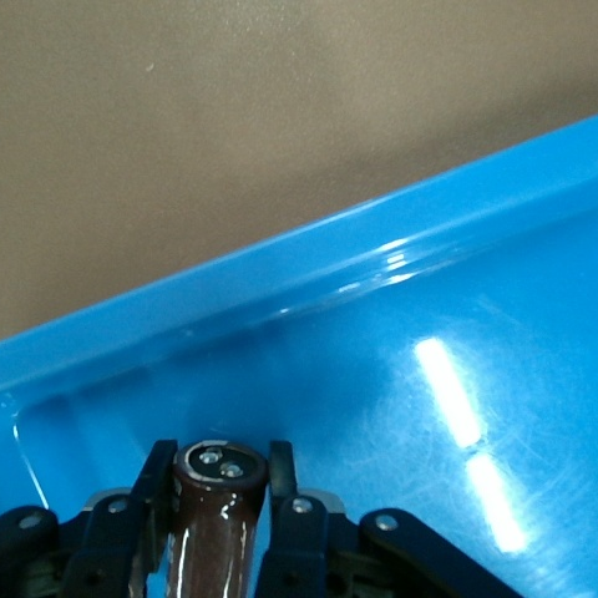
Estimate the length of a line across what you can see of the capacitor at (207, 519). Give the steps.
Real size: about 2.4 cm
Edge pixels: (174, 517), (256, 522)
Size in the image = sqrt((256 - 174)^2 + (522 - 517)^2) = 82 px
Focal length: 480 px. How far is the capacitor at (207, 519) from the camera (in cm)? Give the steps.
Depth = focal length * real size / size in the image = 480 * 2.4 / 82 = 14.0 cm
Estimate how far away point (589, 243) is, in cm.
13.9
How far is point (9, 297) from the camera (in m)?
0.166
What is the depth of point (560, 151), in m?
0.110
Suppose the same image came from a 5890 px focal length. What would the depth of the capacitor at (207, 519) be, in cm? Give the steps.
Depth = focal length * real size / size in the image = 5890 * 2.4 / 82 = 172.4 cm
